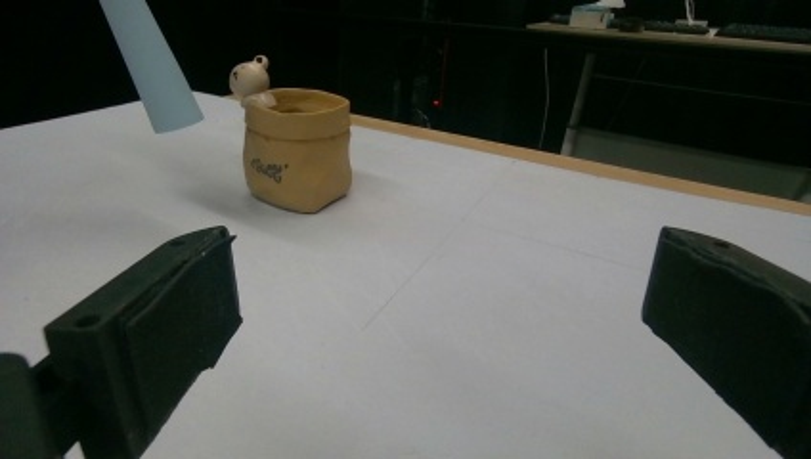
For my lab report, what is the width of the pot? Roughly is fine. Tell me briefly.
Around 0.08 meters across.

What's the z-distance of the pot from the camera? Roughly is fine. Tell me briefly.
0.30 meters, roughly.

